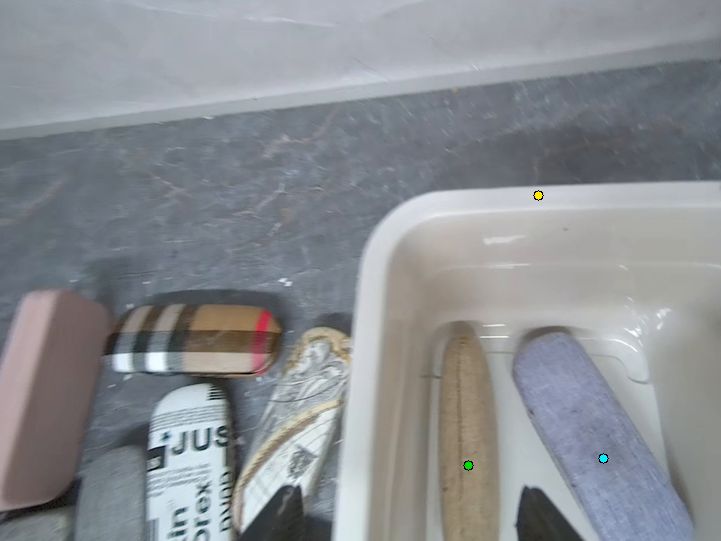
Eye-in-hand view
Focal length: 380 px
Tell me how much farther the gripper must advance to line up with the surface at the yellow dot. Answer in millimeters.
119
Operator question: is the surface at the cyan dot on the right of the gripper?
Yes.
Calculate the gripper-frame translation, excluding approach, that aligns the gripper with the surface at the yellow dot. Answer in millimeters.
right by 58, then up by 44
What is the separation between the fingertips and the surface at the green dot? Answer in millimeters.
160
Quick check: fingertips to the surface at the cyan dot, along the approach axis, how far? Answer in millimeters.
117
